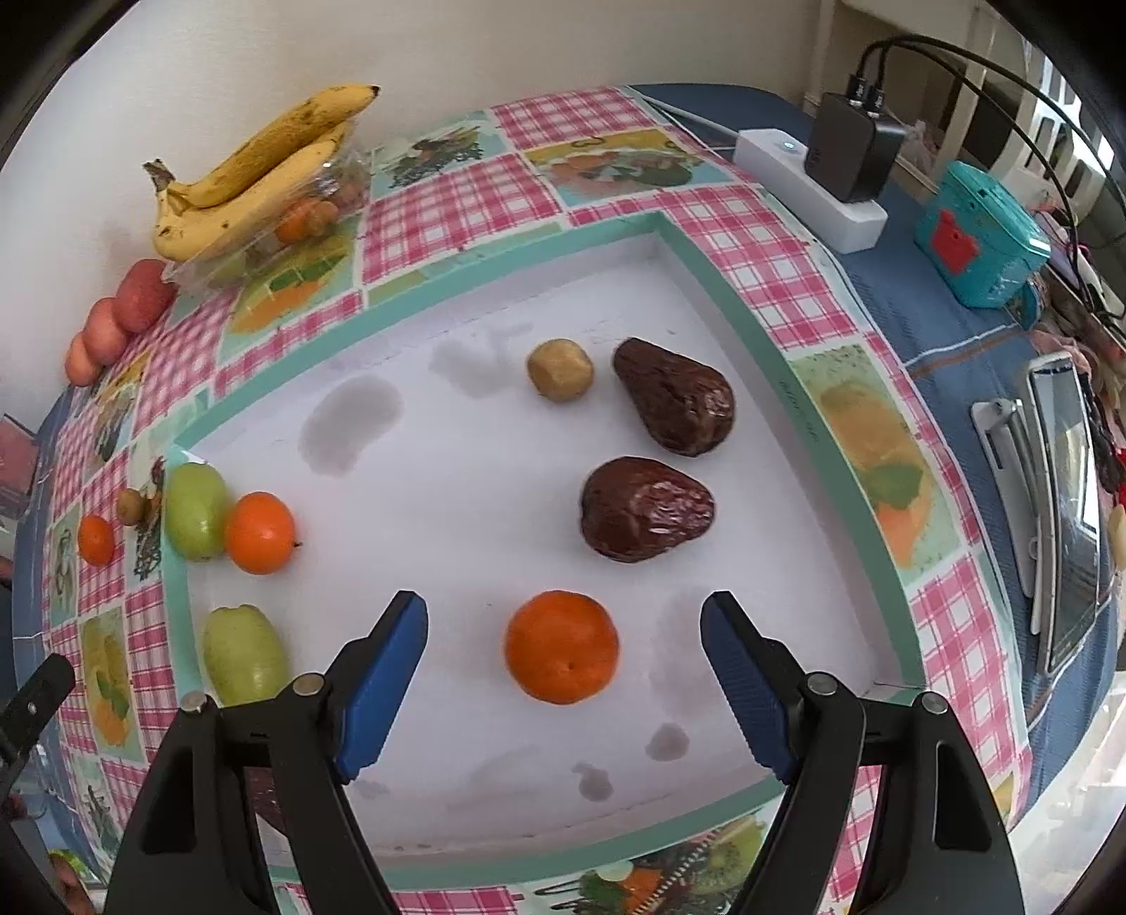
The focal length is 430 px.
Operator: At what distance from the camera does the power strip at pixel (810, 191) appear, in mm?
Robot: 189 millimeters or so.
Operator: At what distance from the camera does the white tray at pixel (437, 479) appear, in mm?
Robot: 171 millimeters or so.
Operator: At what distance from the camera does the small brown fruit at pixel (560, 370) appear, in mm?
Robot: 158 millimeters or so.
Operator: will need to grip the small brown fruit at pixel (560, 370), how wide is it
In mm, please.
Robot: roughly 24 millimeters
